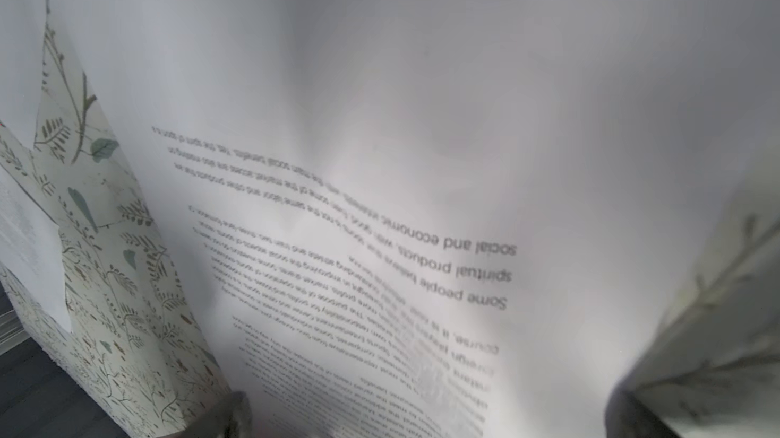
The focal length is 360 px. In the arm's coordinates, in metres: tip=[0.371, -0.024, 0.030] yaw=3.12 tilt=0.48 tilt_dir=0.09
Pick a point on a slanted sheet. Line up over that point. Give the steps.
Slanted sheet: pixel (436, 119)
Spot straight below the gripper: (461, 346)
Gap right in the image ≈ -0.007 m
Gap up in the image ≈ 0.068 m
Image right, in the arm's axes = (cos(yaw), sin(yaw)) = (cos(3.12), sin(3.12)) = (-1.000, 0.022)
Image up, in the arm's axes = (-sin(yaw), cos(yaw)) = (-0.022, -1.000)
Move = gap right × image right + gap up × image up = -0.007 × (-1.000, 0.022) + 0.068 × (-0.022, -1.000) = (0.006, -0.068) m
New position = tip + move = (0.371, -0.024) + (0.006, -0.068) = (0.377, -0.092) m
Distance to move = √(0.006² + (-0.068)²) = 0.068 m
Lined up already (within 0.02 m)? 0.068 ≥ 0.02, so no
